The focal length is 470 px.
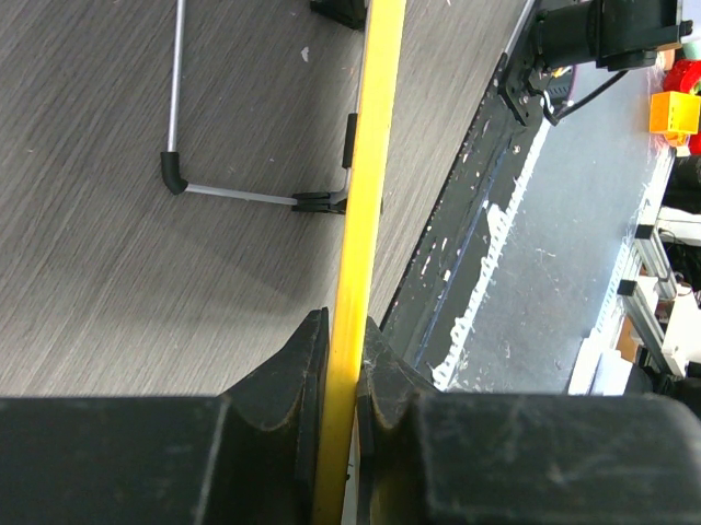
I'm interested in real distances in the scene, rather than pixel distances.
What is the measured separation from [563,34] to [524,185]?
0.167 meters

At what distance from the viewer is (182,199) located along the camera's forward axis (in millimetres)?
295

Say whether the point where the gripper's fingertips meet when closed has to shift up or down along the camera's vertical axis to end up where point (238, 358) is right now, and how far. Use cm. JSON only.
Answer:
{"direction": "down", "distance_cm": 5.0}

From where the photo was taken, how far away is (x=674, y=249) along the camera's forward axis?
11.736 ft

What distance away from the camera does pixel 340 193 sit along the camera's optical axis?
1.222 ft

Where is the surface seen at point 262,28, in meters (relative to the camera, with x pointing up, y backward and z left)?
(0.158, -0.318, 0.060)

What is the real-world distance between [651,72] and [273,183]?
31.46 inches

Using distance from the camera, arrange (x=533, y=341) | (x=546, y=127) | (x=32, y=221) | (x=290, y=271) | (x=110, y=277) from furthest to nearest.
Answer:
(x=533, y=341) > (x=546, y=127) > (x=290, y=271) > (x=110, y=277) > (x=32, y=221)

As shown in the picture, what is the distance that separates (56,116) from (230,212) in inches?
4.44

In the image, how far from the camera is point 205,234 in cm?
30.8

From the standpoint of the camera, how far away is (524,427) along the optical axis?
0.032 metres

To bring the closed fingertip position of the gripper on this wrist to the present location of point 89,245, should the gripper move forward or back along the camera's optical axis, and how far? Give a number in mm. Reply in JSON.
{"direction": "forward", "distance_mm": 113}

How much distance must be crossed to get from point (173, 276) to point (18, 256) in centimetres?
8.4

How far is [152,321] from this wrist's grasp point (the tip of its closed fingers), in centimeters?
18.5

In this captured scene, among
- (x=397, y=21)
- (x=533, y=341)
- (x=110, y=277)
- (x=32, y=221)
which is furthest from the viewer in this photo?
(x=533, y=341)

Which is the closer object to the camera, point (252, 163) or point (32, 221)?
point (32, 221)

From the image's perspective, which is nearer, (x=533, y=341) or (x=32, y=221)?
(x=32, y=221)

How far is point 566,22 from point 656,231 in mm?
532

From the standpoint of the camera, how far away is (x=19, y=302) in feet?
0.795

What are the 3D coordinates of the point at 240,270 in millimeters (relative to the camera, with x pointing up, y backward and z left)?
(-6, -329, 77)

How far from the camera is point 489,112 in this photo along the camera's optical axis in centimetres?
50.7

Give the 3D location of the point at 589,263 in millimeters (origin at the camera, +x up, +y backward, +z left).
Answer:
(-1, -735, -370)

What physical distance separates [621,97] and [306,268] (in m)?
0.653

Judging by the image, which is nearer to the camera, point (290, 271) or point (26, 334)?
point (26, 334)

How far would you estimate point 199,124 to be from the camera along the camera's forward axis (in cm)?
29.6

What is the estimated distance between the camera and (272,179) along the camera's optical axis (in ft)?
1.107

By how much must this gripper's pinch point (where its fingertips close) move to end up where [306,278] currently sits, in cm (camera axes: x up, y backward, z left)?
(0.6, -21.9, 3.0)
